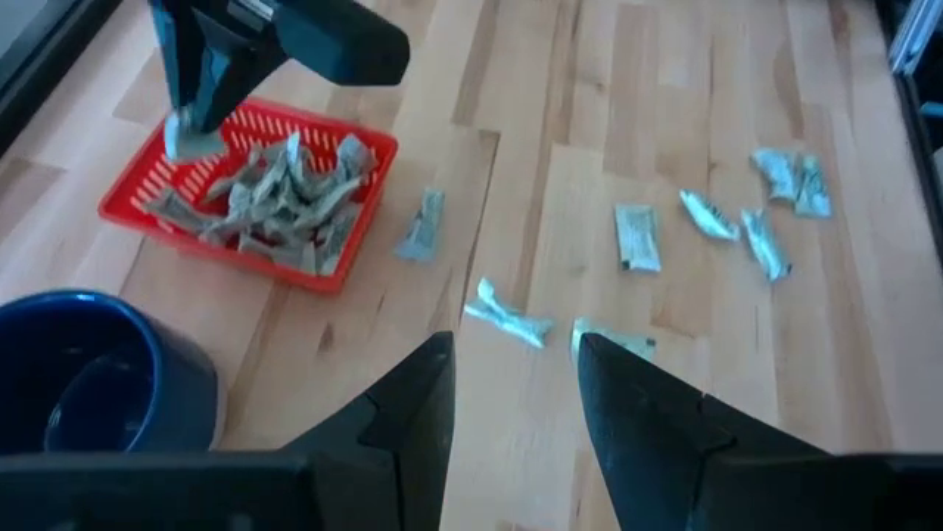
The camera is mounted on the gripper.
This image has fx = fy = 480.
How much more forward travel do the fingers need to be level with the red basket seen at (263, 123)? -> About 25.0 cm.
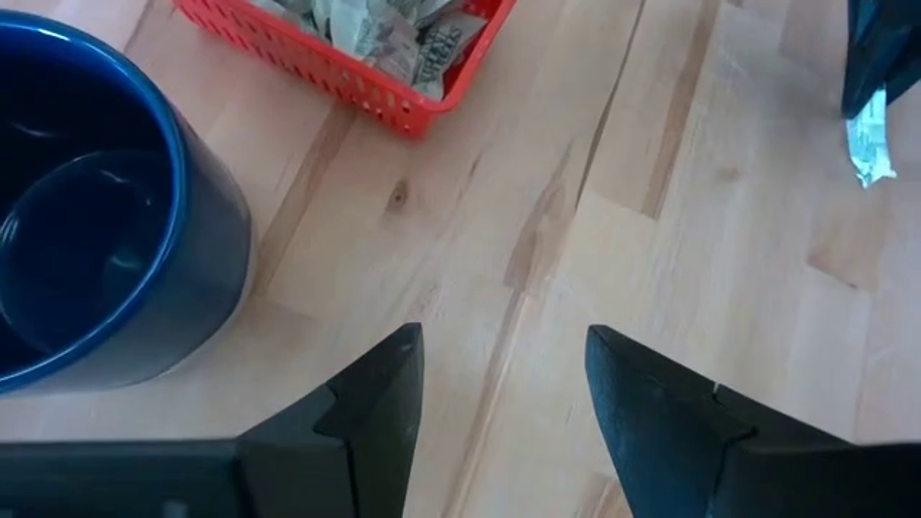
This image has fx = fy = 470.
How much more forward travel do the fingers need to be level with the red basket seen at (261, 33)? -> About 11.2 cm.
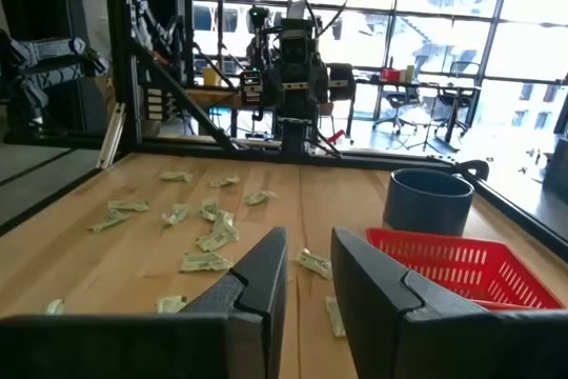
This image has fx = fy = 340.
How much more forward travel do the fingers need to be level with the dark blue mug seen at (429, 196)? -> About 28.6 cm.
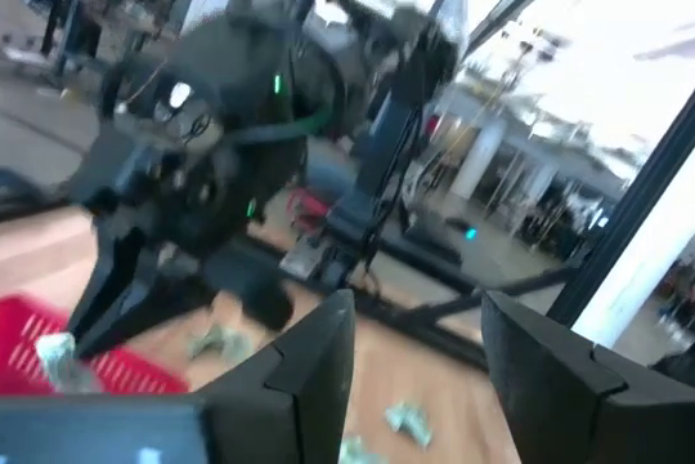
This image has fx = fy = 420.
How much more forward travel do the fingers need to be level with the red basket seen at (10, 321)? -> About 16.9 cm.
